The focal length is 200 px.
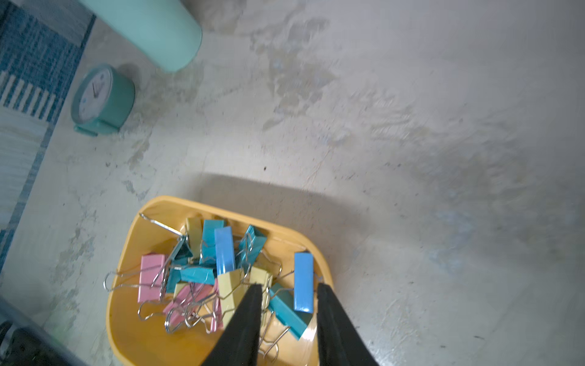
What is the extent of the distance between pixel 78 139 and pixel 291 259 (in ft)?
1.761

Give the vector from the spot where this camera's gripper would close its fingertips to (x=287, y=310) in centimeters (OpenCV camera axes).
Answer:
(-0.3, 7.4, 11.7)

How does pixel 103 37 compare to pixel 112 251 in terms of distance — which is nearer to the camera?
pixel 112 251

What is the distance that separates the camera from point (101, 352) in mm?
307

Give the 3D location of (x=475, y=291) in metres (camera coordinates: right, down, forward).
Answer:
(0.165, 0.091, 0.182)

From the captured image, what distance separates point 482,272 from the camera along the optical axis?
18.3 centimetres

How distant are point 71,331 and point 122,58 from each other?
49.8 centimetres

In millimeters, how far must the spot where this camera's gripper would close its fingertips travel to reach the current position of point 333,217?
149

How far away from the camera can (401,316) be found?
0.195m

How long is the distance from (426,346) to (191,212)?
296 millimetres

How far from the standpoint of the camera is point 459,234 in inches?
7.63

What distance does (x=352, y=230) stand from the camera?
0.225m

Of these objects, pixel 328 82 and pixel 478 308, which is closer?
pixel 478 308

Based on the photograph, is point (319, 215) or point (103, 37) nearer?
point (319, 215)

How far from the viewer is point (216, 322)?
233mm

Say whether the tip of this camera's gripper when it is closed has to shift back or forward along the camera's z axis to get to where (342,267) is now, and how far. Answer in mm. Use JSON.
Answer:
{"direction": "forward", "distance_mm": 126}

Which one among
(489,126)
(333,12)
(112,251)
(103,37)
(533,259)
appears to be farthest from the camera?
(103,37)

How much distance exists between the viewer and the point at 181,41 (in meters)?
0.349

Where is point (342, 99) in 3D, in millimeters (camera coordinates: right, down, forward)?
(68, -96, 262)

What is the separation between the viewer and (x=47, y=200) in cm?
44.0

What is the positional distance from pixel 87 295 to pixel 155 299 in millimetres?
191

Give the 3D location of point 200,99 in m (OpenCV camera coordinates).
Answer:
(-0.150, -0.129, 0.348)

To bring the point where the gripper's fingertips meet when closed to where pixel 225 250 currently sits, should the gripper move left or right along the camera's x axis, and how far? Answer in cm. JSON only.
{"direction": "left", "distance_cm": 7.4}

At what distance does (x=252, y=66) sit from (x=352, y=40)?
15.1cm

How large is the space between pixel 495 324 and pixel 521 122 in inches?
6.82

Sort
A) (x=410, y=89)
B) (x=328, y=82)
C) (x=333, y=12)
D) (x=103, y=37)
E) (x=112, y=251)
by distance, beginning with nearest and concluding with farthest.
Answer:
1. (x=410, y=89)
2. (x=328, y=82)
3. (x=333, y=12)
4. (x=112, y=251)
5. (x=103, y=37)

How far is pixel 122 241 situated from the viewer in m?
0.340
